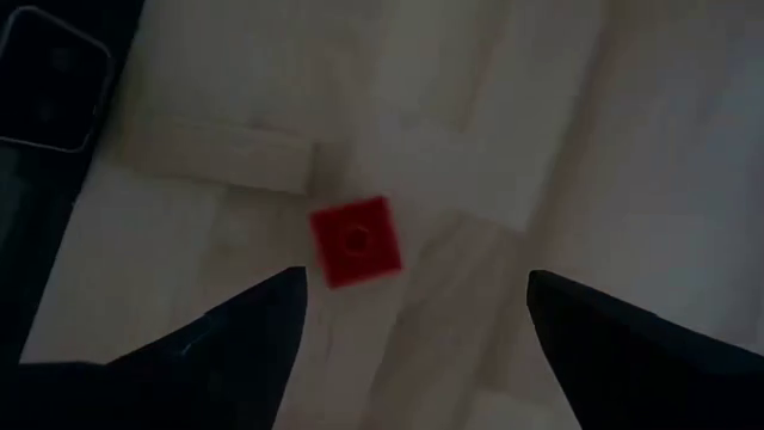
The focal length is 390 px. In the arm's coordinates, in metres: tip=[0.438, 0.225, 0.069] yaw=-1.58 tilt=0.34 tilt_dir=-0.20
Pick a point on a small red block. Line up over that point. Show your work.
Small red block: pixel (356, 243)
Going straight down, the gripper lands at: (402, 259)
Gap right in the picture ≈ -0.019 m
Gap up in the picture ≈ 0.007 m
Picture right, in the arm's axes = (cos(yaw), sin(yaw)) = (cos(-1.58), sin(-1.58)) = (-0.009, -1.000)
Picture up, in the arm's axes = (-sin(yaw), cos(yaw)) = (1.000, -0.009)
Move = gap right × picture right + gap up × picture up = -0.019 × (-0.009, -1.000) + 0.007 × (1.000, -0.009) = (0.007, 0.019) m
New position = tip + move = (0.438, 0.225) + (0.007, 0.019) = (0.445, 0.244) m
Length of the move = √(0.007² + 0.019²) = 0.02025 m
Lined up already (within 0.02 m)? 0.02025 ≥ 0.02, so no
